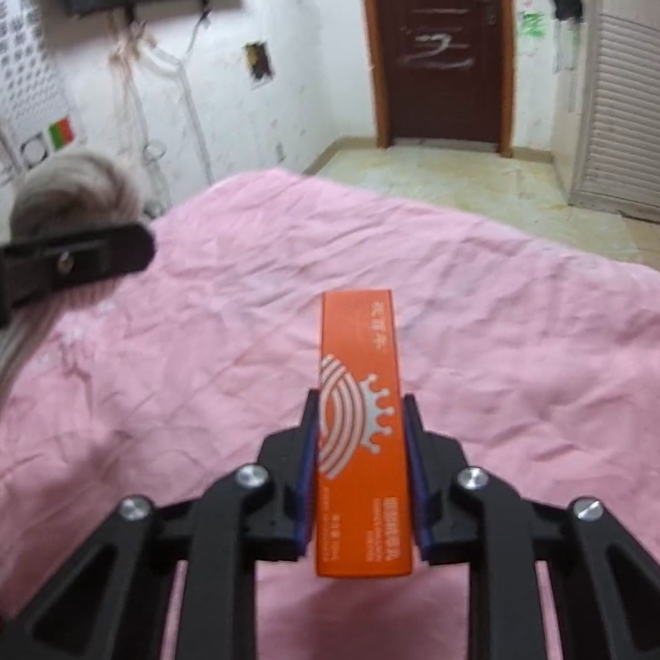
Prompt: What is the true 3D distance from the orange box @ 361,440 to the pink bed @ 572,372? Reply in plain English.
Response: Somewhere around 128 millimetres.

Prompt: I'm about to grab the orange box @ 361,440. How wide is it? Reply in plain English.
Response: It's about 23 millimetres across.

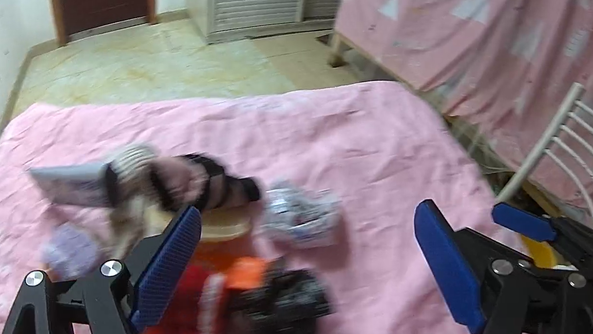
Prompt: What is the true 3D distance from the flat pale packet @ 69,185 to the orange scrap @ 248,271? Reply in plain English.
Response: Somewhere around 142 millimetres.

